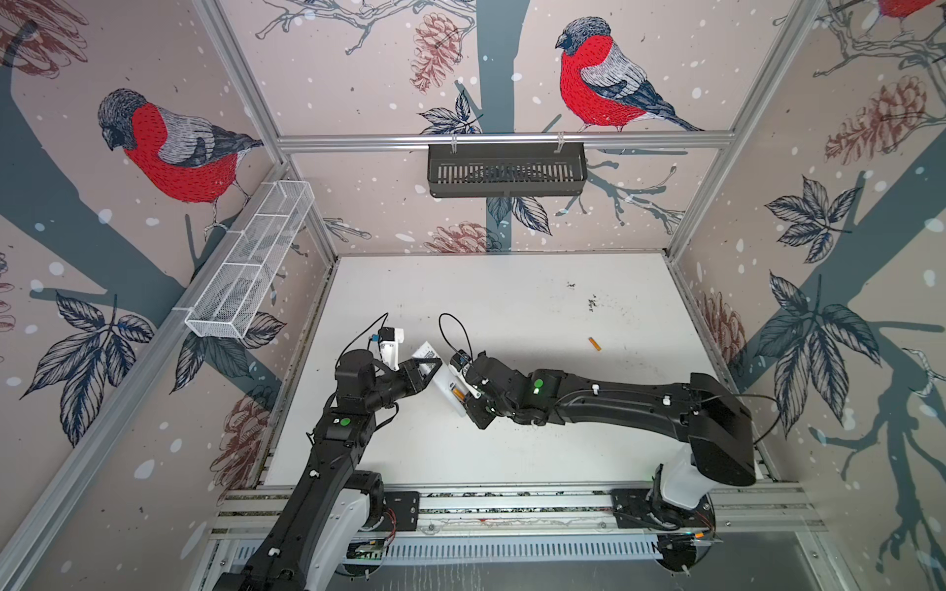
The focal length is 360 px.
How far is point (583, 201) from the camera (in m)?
1.146
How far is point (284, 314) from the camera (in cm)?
101.6
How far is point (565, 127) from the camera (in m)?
0.967
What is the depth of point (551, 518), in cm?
73.9
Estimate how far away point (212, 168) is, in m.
0.776
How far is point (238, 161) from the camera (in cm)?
86.0
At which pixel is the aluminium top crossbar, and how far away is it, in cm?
(555, 141), 94.2 cm
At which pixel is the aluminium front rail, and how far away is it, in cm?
(499, 509), 75.9 cm
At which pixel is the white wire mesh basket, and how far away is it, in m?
(253, 252), 0.827 m
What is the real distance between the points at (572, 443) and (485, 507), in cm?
24.2
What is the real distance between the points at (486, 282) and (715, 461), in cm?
82.4
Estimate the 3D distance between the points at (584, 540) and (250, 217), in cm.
100.4
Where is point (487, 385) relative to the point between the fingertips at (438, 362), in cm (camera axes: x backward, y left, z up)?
20.3, -10.7, 0.6
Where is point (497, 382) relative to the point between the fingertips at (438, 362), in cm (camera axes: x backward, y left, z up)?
20.1, -12.4, 0.9
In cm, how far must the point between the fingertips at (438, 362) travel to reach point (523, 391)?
24.5
